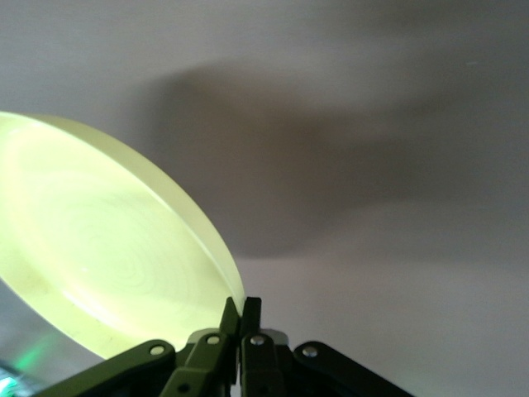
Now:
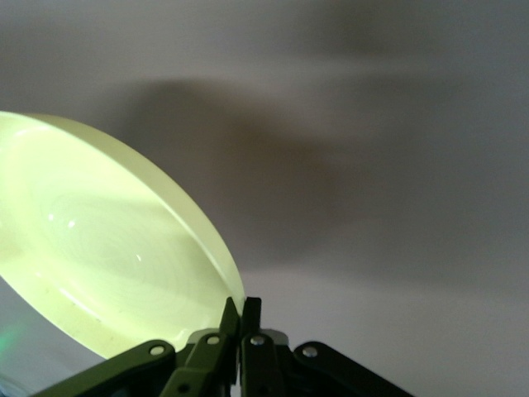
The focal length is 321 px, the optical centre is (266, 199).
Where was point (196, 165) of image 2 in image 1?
hidden
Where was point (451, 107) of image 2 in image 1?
[202, 106]
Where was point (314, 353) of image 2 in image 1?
on the gripper
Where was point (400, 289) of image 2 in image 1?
[249, 258]
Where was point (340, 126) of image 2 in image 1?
[144, 134]
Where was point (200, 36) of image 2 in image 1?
[35, 85]
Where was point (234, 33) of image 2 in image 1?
[52, 79]
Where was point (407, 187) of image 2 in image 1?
[207, 172]
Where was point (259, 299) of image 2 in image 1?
on the gripper
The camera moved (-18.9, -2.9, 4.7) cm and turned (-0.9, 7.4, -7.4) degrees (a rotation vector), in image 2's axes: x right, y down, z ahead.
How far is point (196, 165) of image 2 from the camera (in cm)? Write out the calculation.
In image 1: hidden, so can't triangulate
Depth ≈ 27.2 cm
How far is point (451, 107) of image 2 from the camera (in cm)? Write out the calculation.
In image 1: (202, 106)
Lens distortion: small
Without the rotation = (202, 106) rotated by (0.9, -7.4, 7.4) degrees = (171, 87)
Parallax in x = 171 - 451 = -280 px
Pixels from centre = 171 - 266 = -95 px
Depth = (focal length · move right - pixels from centre · move ahead) / parallax = (321 · (-18.9) - (-95) · 4.7) / (-280) = (-6066.9 - (-446.5)) / (-280) = -5620.4 / (-280) = 20.1 cm
